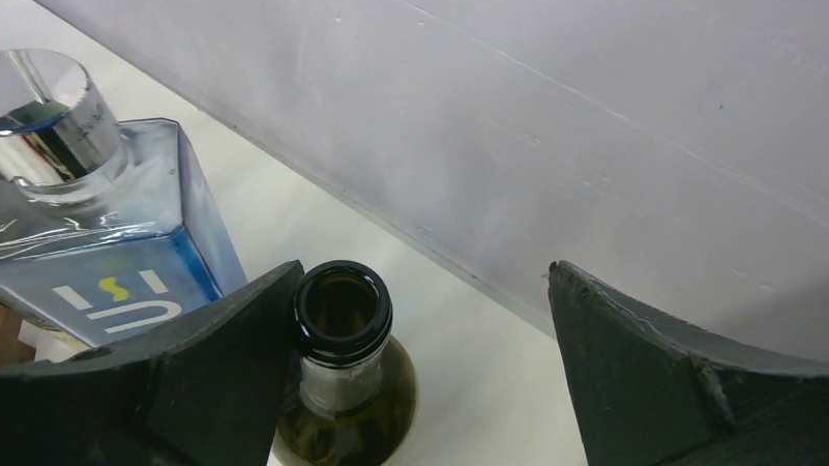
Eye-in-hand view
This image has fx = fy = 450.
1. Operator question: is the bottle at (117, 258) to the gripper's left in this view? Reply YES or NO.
YES
